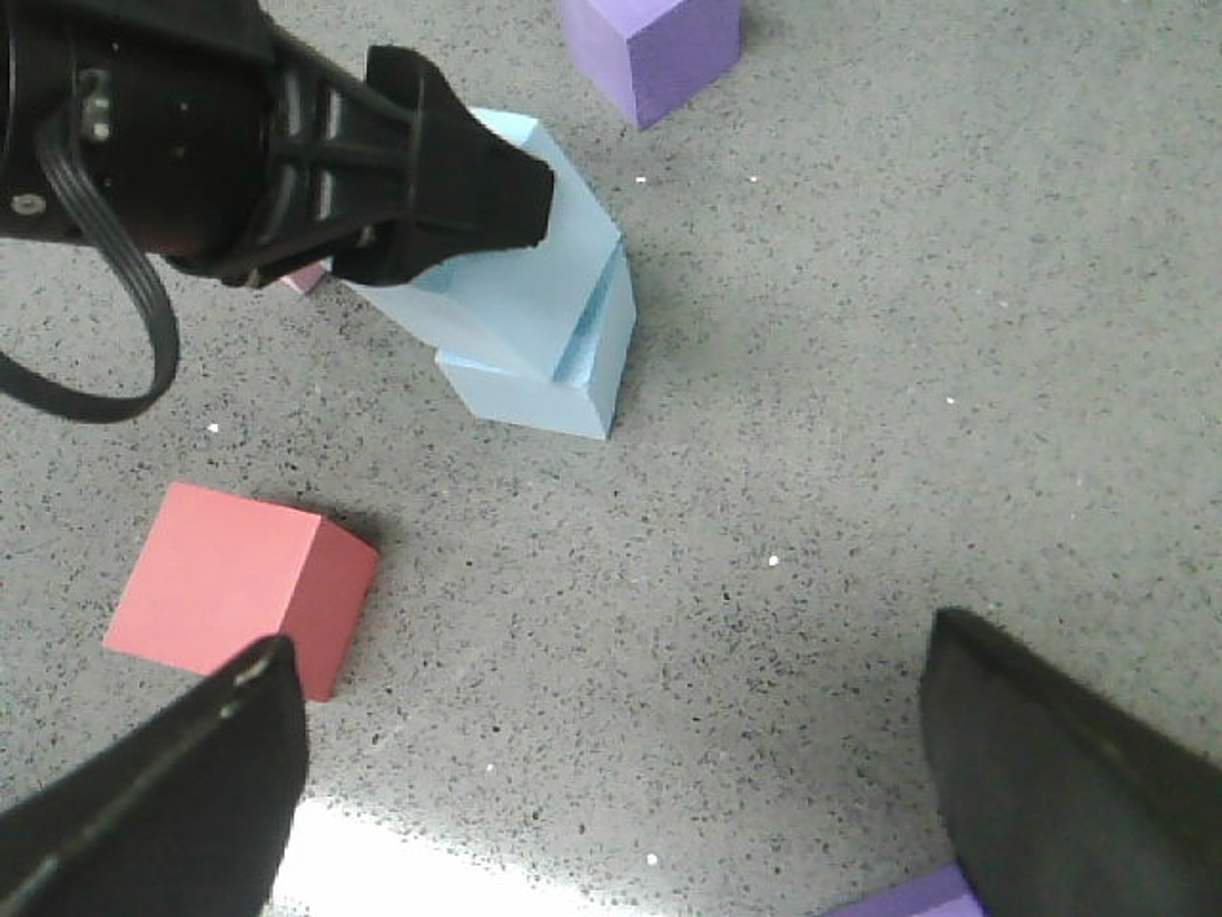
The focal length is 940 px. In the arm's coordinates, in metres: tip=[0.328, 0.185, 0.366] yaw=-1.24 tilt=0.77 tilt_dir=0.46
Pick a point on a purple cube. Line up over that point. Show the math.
Purple cube: pixel (652, 52)
Spot straight below the gripper: (720, 790)
Error right in the picture ≈ -0.008 m
Error up in the picture ≈ 0.294 m
Picture right, in the arm's axes = (cos(yaw), sin(yaw)) = (cos(-1.24), sin(-1.24)) = (0.325, -0.946)
Picture up, in the arm's axes = (-sin(yaw), cos(yaw)) = (0.946, 0.325)
Move = error right × picture right + error up × picture up = -0.008 × (0.325, -0.946) + 0.294 × (0.946, 0.325) = (0.276, 0.103) m
New position = tip + move = (0.328, 0.185) + (0.276, 0.103) = (0.604, 0.288) m
Length of the move = √(0.276² + 0.103²) = 0.295 m
Lined up already (within 0.02 m)? 0.295 ≥ 0.02, so no
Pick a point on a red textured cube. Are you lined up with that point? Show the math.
Red textured cube: pixel (235, 572)
Spot straight below the gripper: (720, 790)
Error right in the picture ≈ -0.160 m
Error up in the picture ≈ 0.072 m
Picture right, in the arm's axes = (cos(yaw), sin(yaw)) = (cos(-1.24), sin(-1.24)) = (0.325, -0.946)
Picture up, in the arm's axes = (-sin(yaw), cos(yaw)) = (0.946, 0.325)
Move = error right × picture right + error up × picture up = -0.160 × (0.325, -0.946) + 0.072 × (0.946, 0.325) = (0.016, 0.175) m
New position = tip + move = (0.328, 0.185) + (0.016, 0.175) = (0.344, 0.360) m
Length of the move = √(0.016² + 0.175²) = 0.176 m
Lined up (within 0.02 m)? 0.176 ≥ 0.02, so no
